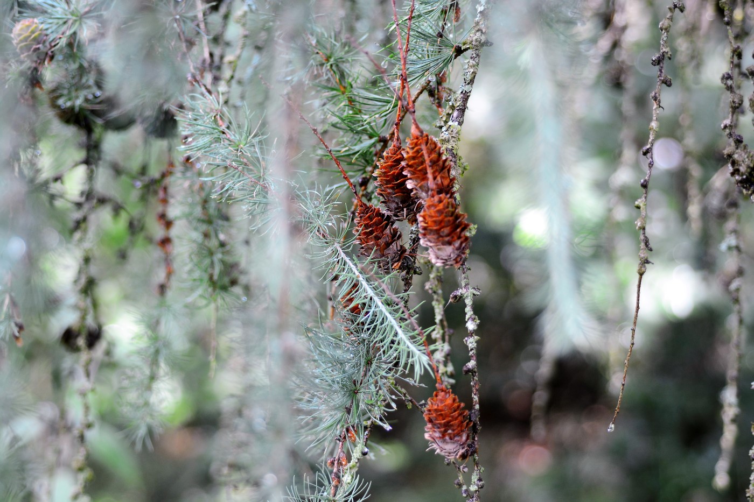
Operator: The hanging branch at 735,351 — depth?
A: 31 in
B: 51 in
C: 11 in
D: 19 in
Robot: C
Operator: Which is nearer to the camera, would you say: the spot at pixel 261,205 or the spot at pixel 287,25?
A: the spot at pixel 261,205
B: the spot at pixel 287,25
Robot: A
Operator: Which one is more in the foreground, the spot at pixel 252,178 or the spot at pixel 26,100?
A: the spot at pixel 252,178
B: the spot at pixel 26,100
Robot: A
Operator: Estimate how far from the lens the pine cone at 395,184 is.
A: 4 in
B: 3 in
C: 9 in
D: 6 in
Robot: C
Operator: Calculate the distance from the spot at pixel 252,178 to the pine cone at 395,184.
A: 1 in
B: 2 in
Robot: B
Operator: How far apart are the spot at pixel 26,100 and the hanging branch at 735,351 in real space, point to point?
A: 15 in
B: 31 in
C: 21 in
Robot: A
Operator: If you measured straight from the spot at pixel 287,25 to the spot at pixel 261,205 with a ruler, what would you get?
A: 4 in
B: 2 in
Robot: A
